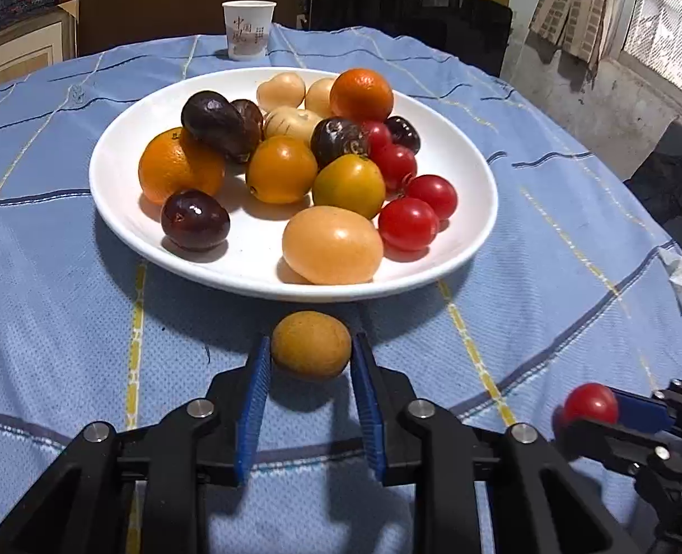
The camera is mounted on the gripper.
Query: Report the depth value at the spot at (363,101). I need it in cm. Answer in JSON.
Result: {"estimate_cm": 21.0}
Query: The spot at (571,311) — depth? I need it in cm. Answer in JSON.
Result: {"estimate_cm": 18.9}
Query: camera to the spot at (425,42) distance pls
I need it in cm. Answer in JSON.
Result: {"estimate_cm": 116.3}
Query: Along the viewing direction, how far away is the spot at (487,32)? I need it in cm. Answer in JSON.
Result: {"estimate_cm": 119.1}
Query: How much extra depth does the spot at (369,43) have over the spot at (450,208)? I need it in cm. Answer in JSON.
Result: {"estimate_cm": 31.3}
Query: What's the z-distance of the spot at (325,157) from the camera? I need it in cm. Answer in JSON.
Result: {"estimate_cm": 18.3}
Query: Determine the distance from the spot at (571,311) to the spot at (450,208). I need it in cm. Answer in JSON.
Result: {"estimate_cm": 11.0}
